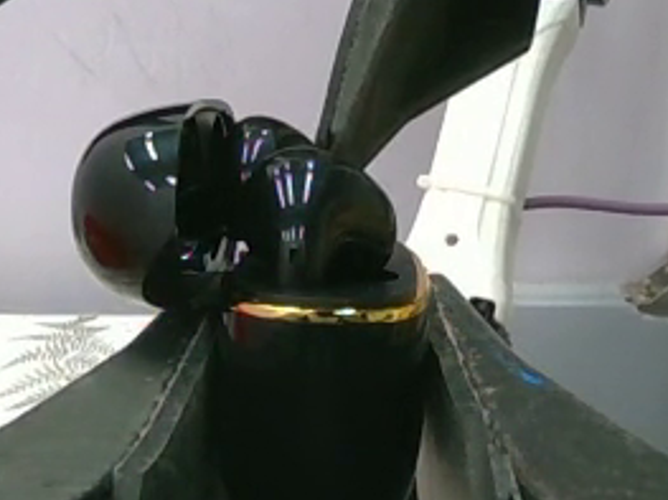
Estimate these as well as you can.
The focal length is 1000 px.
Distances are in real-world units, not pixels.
Kindly provide the distance between the spot at pixel [466, 29] and the spot at pixel [537, 72].

approximately 34.5 centimeters

What distance separates the spot at pixel [323, 36] from the spot at pixel [219, 49]?

approximately 8.0 centimeters

How much distance lies between the spot at pixel [580, 341] and the spot at pixel [328, 468], point to point?

approximately 69.5 centimeters

Work out how far the spot at pixel [537, 72] is from the camera's viewpoint.

approximately 52.4 centimeters

Give me the range from the camera to the spot at pixel [328, 468].

approximately 11.3 centimeters

Can you tell me which is farther away, the spot at pixel [49, 361] or the spot at pixel [466, 29]?

the spot at pixel [49, 361]

